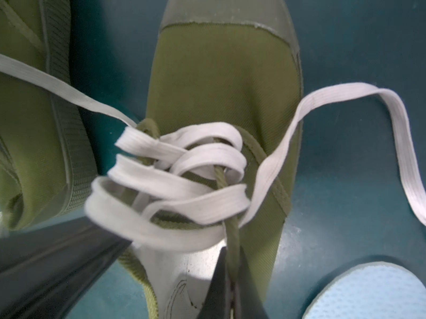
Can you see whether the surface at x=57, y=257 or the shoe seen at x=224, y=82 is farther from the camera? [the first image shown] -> shoe seen at x=224, y=82
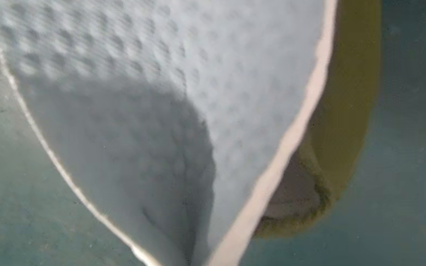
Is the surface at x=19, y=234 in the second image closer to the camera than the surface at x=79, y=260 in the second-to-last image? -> no
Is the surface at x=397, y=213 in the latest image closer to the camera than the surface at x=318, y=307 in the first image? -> no
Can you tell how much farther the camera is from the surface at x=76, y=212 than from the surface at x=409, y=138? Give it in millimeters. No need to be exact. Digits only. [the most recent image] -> 40
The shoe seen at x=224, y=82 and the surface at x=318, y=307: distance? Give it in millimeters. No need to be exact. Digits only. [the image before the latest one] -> 184
